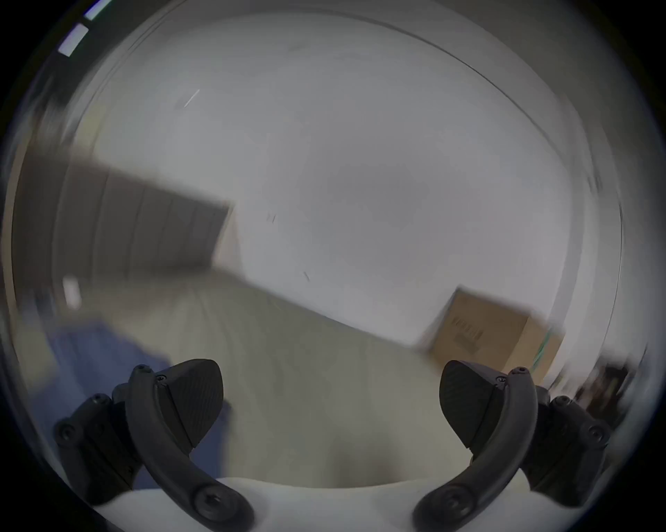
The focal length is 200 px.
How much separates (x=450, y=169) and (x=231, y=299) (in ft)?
4.891

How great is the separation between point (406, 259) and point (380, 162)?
0.608 meters

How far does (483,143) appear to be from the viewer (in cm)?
101.8

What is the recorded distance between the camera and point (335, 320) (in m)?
1.144

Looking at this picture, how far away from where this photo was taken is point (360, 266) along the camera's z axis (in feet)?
3.680

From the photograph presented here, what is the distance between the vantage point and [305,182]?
1.079 metres

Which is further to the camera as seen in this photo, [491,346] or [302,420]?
[491,346]

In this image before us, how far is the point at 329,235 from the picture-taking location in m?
1.108

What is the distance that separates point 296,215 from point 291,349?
0.746 metres

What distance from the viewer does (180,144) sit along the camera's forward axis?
102.5 cm

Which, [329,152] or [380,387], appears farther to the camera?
[329,152]

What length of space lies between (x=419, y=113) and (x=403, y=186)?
2.062 ft

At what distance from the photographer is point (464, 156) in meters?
1.040

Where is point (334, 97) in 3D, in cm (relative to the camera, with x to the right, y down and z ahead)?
(0.8, -114.7, 101.4)

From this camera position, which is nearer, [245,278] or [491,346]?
[491,346]

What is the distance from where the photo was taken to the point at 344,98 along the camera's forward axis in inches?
39.96

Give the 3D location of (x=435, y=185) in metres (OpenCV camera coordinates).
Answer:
(0.640, -0.511, 1.070)

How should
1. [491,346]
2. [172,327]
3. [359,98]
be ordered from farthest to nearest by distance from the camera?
[359,98] > [491,346] > [172,327]

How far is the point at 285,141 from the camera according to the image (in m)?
1.050

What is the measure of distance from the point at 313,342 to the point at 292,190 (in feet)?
2.752

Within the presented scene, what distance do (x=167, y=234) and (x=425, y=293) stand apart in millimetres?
1389

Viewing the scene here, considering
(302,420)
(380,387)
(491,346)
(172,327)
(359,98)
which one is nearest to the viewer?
(302,420)

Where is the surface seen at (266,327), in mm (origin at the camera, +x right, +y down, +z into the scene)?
(-259, 237, 715)
